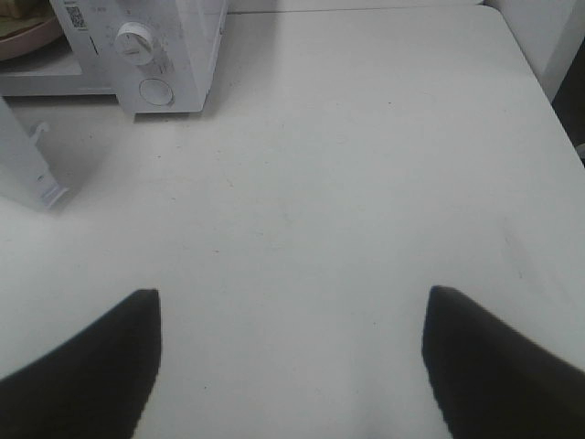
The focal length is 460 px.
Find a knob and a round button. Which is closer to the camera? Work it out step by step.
Knob: pixel (134, 41), depth ≈ 43.5 cm
Round button: pixel (155, 91), depth ≈ 49.9 cm
Comparison: 43.5 < 49.9
Answer: knob
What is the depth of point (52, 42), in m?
0.573
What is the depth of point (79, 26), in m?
0.442
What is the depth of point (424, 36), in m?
0.632
